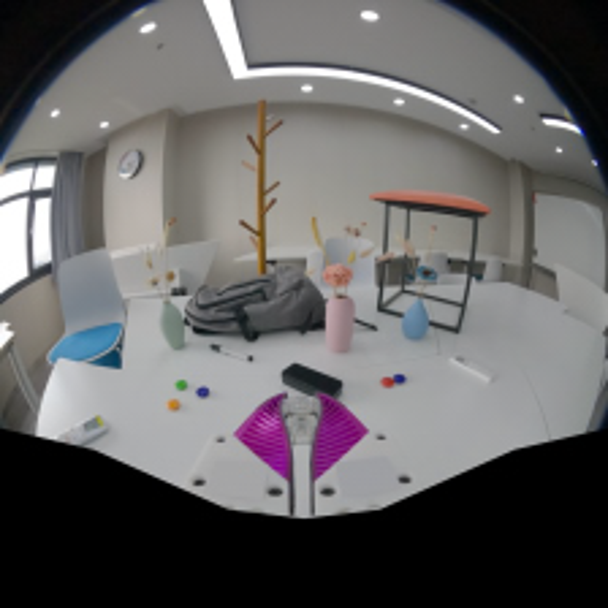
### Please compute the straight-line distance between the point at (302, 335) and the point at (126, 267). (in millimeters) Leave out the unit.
1469

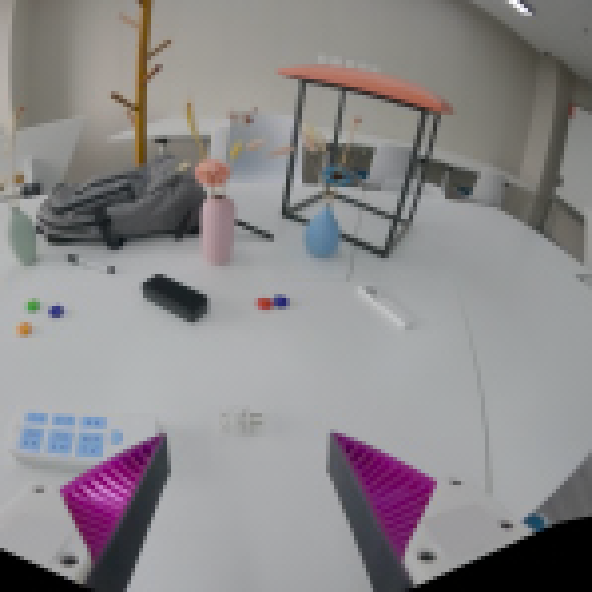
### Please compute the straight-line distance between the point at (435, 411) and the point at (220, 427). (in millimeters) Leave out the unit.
350

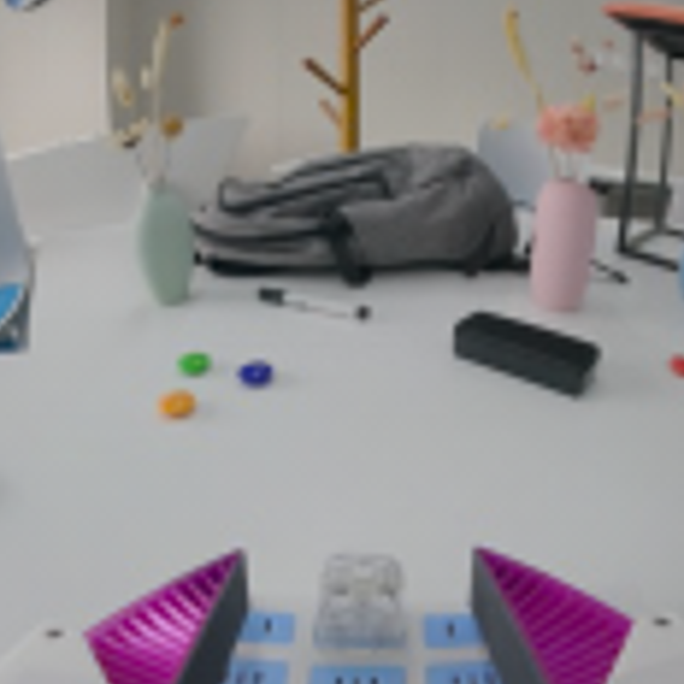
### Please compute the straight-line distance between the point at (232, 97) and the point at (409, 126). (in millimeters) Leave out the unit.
941

